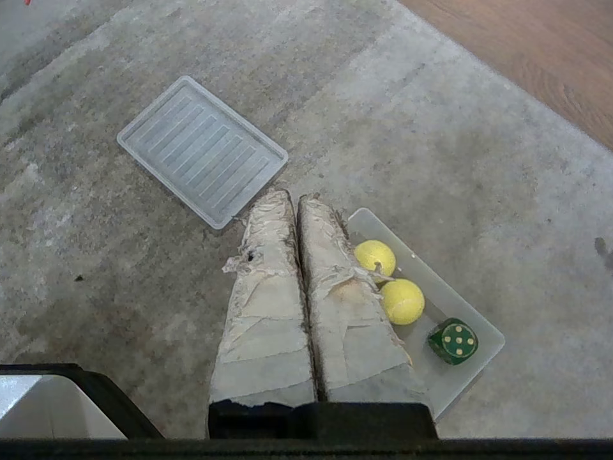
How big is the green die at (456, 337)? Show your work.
True span ≈ 5.8 cm
Edge pixels: (436, 355), (469, 327)
Apparent span = √((469 - 436)² + (355 - 327)²) = 43 px
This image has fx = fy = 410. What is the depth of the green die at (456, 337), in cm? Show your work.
Depth = focal length × true span / apparent span = 410 × 5.8 / 43 = 55.3 cm
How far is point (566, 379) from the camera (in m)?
0.58
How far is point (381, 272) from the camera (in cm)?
58.2
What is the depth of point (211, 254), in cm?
67.1
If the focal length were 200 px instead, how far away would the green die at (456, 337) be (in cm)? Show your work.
Depth = focal length × true span / apparent span = 200 × 5.8 / 43 = 27.0 cm
